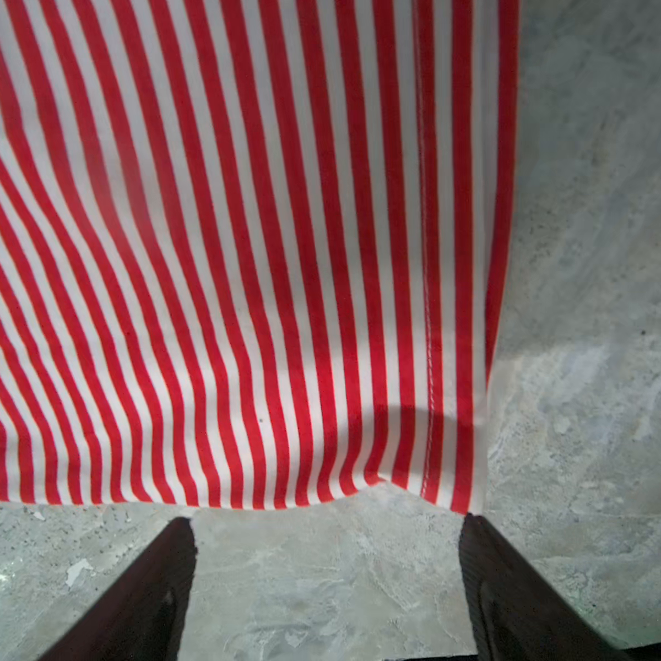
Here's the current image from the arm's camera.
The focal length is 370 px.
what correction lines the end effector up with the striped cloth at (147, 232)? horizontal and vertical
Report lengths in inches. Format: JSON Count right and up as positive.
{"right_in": -2.1, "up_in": 2.4}
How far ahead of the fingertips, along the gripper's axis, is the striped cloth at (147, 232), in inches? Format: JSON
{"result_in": 2.1}
